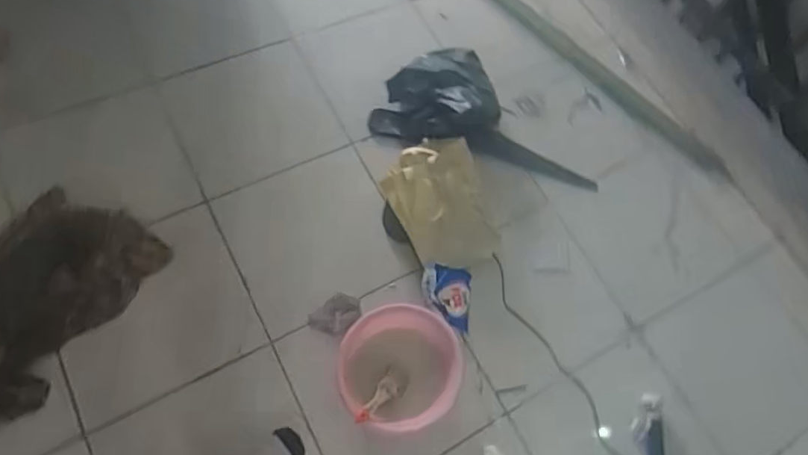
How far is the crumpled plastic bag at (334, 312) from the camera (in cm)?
135.4
